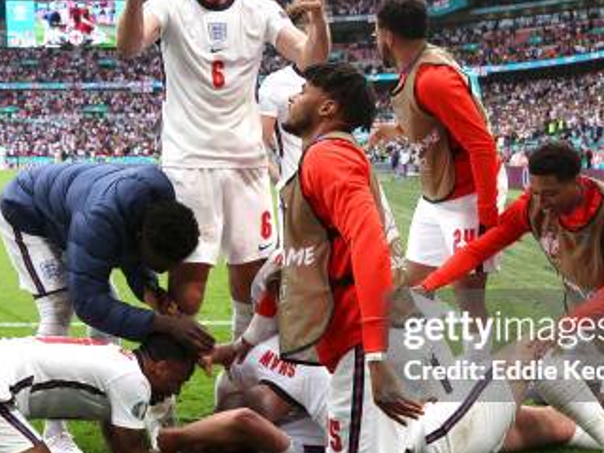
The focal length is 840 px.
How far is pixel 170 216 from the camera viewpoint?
3446 millimetres

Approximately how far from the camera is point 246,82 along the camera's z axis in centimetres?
452

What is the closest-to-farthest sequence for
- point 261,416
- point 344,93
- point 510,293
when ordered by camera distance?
point 344,93 < point 261,416 < point 510,293

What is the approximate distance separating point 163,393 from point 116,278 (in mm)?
6478

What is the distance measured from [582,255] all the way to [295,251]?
5.41 ft

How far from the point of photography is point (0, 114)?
60.8 m

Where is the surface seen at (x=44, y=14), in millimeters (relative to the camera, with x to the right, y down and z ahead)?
(-18321, -15089, 58656)

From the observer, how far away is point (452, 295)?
4468mm

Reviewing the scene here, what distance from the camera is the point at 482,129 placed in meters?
4.36

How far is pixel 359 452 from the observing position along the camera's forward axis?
3.19 m

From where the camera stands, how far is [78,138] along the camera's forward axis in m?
58.3

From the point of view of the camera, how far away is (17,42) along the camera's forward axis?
59.1 m

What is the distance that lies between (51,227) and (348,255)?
1.82m

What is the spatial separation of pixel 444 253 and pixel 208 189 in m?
1.39

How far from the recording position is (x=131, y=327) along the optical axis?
350cm

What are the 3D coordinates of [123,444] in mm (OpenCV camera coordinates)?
(-782, 954, 3644)

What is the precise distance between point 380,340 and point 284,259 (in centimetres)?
68

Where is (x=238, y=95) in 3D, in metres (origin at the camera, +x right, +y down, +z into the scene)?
(-0.34, -0.71, 4.48)

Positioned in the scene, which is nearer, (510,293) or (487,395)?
(487,395)

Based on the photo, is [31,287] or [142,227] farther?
[31,287]

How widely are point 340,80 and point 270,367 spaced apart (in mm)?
1499

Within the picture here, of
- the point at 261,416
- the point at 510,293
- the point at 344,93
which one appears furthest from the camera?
the point at 510,293
